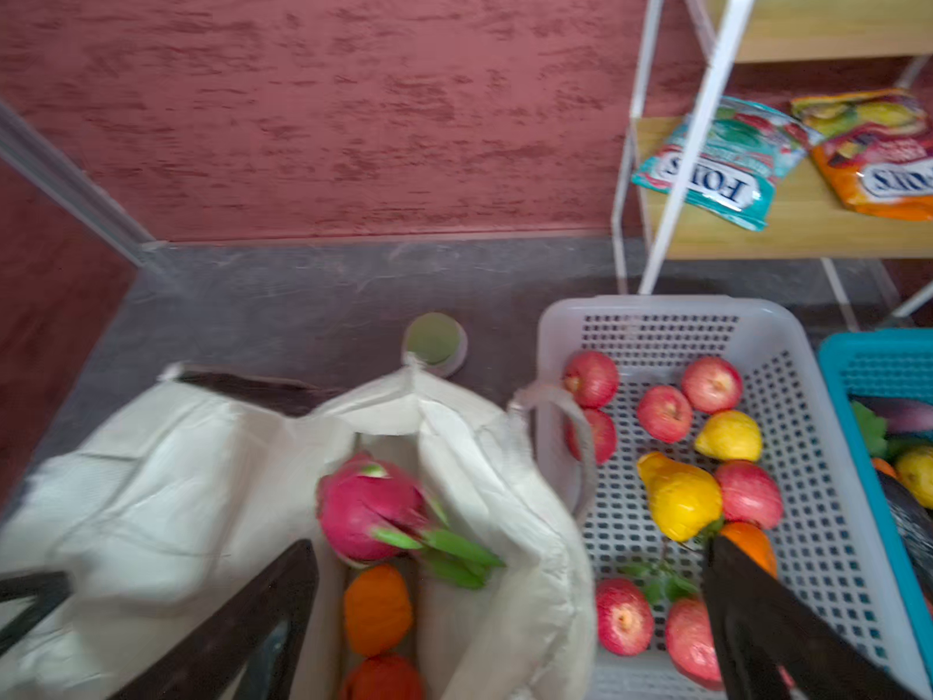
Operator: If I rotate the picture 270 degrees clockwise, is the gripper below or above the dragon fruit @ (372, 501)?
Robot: Above
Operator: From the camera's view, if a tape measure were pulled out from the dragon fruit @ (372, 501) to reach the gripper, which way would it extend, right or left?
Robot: Right
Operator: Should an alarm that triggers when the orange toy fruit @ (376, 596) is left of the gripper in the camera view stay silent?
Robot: No
